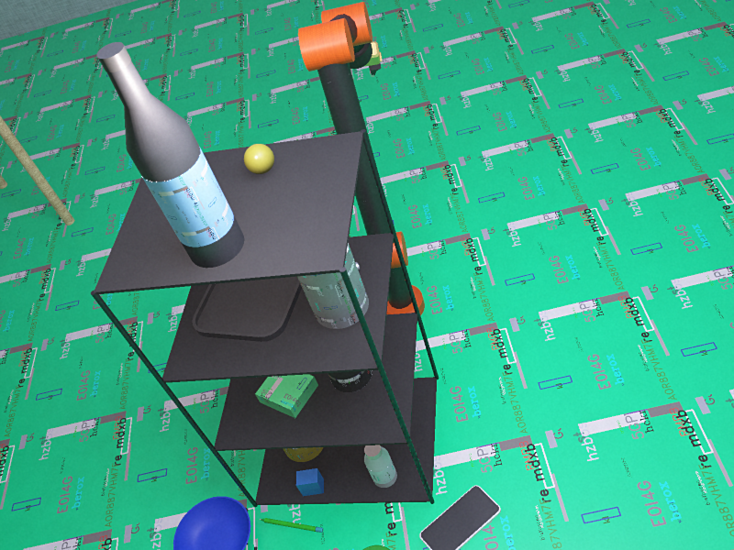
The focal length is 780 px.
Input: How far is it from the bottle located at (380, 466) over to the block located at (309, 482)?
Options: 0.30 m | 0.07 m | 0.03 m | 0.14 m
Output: 0.14 m
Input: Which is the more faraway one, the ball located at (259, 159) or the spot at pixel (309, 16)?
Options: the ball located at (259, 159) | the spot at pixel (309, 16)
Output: the spot at pixel (309, 16)
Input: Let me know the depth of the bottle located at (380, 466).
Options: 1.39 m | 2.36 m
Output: 1.39 m
